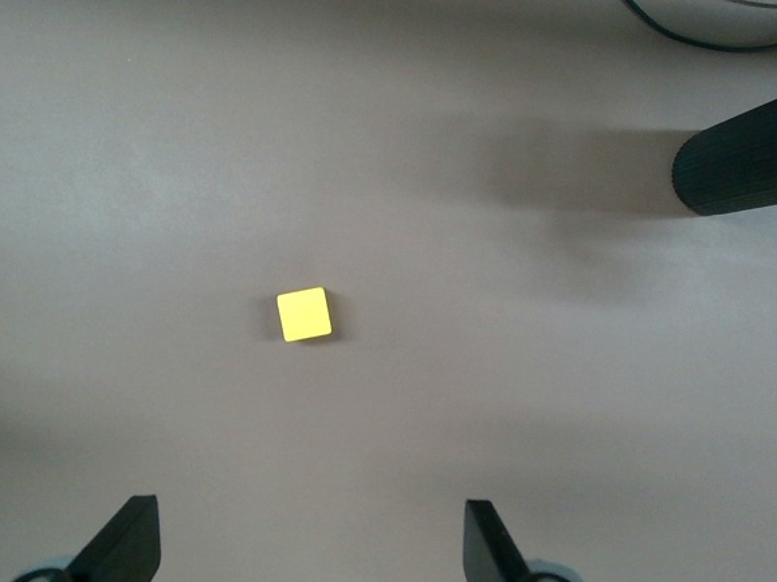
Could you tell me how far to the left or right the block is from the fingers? 33 mm to the left
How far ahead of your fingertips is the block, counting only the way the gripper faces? 387 mm
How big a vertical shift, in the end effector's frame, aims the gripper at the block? 24 mm up
